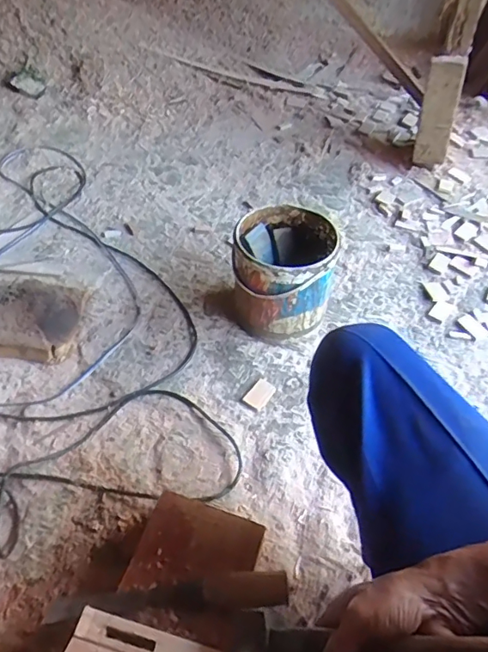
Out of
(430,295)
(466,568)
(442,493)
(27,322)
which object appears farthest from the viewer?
(430,295)

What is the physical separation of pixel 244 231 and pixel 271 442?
0.382m

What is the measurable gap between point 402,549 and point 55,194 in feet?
3.538

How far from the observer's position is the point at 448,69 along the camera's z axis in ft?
3.512

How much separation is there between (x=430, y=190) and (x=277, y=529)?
0.933 m

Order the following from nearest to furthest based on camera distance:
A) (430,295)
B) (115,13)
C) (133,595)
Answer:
(133,595) → (430,295) → (115,13)

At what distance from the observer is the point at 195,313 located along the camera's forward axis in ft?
3.257

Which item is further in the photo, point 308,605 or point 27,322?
point 27,322

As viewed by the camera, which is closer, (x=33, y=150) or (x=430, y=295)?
(x=430, y=295)

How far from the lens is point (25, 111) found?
1.416m

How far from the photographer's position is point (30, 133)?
1.353m

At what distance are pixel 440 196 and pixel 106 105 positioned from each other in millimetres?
941

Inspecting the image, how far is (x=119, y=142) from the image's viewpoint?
1.349 meters

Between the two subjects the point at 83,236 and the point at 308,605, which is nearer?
the point at 308,605

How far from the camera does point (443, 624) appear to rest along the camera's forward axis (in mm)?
409

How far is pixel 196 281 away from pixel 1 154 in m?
0.674

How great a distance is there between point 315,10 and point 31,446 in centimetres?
157.9

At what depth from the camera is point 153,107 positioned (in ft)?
4.697

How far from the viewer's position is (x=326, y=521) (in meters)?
0.737

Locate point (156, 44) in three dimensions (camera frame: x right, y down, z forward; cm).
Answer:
(-25.3, -81.6, 146.5)

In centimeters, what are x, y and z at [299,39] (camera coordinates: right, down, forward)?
(18.4, -95.1, 167.5)

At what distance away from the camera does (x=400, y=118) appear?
149.6 centimetres

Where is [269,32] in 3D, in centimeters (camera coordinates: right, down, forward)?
(8.4, -97.0, 166.9)
